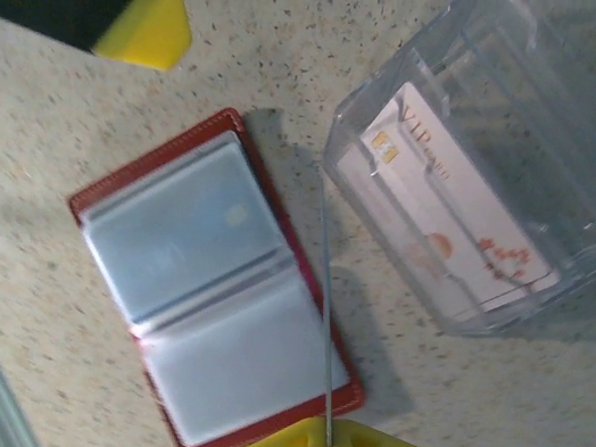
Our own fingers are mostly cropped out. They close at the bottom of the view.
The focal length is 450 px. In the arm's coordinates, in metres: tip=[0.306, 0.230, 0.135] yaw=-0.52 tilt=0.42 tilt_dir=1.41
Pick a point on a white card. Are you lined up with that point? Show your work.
White card: at (448, 216)
Going straight down, the gripper lands at: (370, 332)
Gap right in the picture ≈ 0.033 m
Gap up in the picture ≈ 0.053 m
Picture right, in the arm's axes = (cos(yaw), sin(yaw)) = (cos(-0.52), sin(-0.52)) = (0.868, -0.497)
Picture up, in the arm's axes = (-sin(yaw), cos(yaw)) = (0.497, 0.868)
Move = gap right × picture right + gap up × picture up = 0.033 × (0.868, -0.497) + 0.053 × (0.497, 0.868) = (0.055, 0.030) m
Goal = tip + move = (0.306, 0.230) + (0.055, 0.030) = (0.361, 0.260) m
Distance to move = √(0.055² + 0.030²) = 0.063 m
Lined up (within 0.02 m)? 0.063 ≥ 0.02, so no
